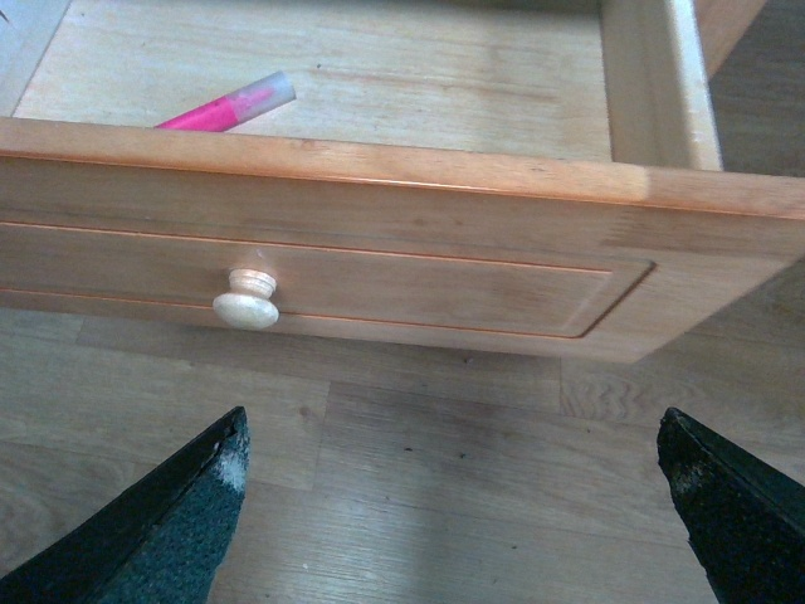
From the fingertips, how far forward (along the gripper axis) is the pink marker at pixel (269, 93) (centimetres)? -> The pink marker at pixel (269, 93): 22.2 centimetres.
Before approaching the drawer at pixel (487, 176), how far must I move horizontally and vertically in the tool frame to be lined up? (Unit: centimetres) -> It's 1.5 centimetres right and 3.2 centimetres up in the gripper's frame.
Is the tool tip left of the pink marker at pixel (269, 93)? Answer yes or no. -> no
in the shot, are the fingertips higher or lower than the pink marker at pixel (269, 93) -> The fingertips are lower in the shot.
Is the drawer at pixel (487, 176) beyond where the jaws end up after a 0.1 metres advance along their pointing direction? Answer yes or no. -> no
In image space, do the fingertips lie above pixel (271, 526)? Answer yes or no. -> Yes.
